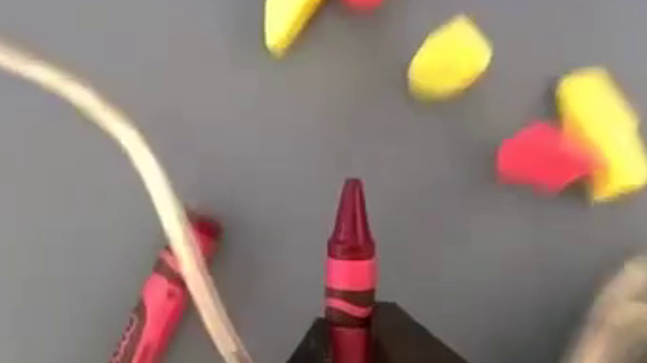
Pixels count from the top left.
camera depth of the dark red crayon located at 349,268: 9.7 centimeters
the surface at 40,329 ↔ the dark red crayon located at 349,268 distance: 6.7 centimeters
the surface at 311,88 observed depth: 12.6 centimeters
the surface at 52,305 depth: 11.9 centimeters
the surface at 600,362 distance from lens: 12.9 centimeters
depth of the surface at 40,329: 11.9 centimeters
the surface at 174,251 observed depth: 11.9 centimeters
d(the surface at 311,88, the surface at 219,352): 5.7 centimeters
